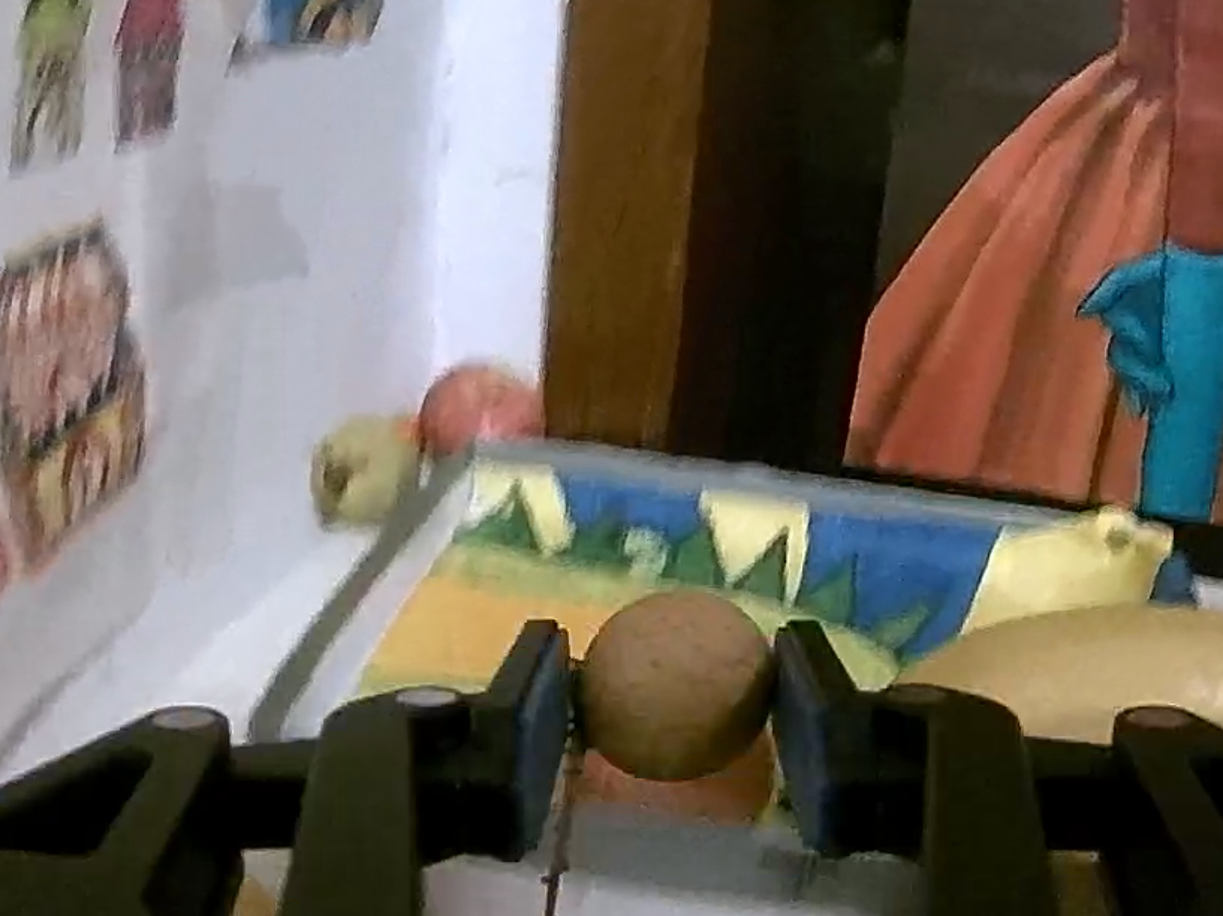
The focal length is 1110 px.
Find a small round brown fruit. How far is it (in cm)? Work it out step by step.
Location: (678, 675)
Endpoints: (675, 590), (675, 780)
Apparent size = 780 - 590 = 190 px
True size ≈ 2.5 cm
Depth = focal length · true size / apparent size = 1110 · 2.5 / 190 = 14.6 cm
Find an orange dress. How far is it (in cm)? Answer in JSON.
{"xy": [1186, 135], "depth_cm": 73.8}
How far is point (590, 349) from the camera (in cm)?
64.3
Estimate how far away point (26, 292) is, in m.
0.31
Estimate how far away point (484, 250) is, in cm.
63.9
